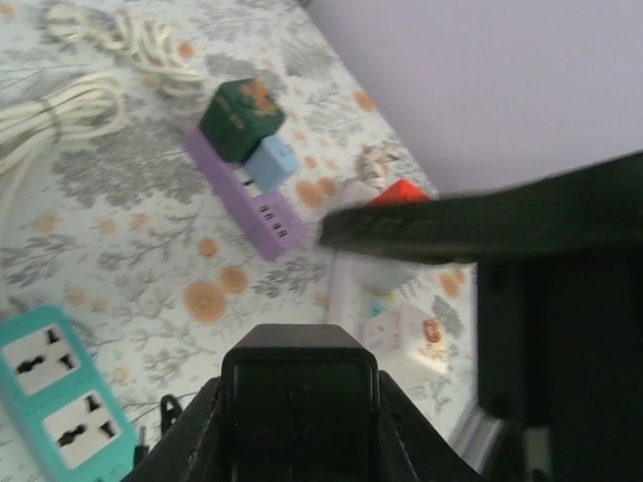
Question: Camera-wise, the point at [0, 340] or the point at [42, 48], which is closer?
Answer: the point at [0, 340]

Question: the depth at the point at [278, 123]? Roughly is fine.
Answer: 42 cm

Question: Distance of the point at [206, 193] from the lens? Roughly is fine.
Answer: 44 cm

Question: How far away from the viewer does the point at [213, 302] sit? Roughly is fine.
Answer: 38 cm

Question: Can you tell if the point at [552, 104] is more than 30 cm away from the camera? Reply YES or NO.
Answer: YES

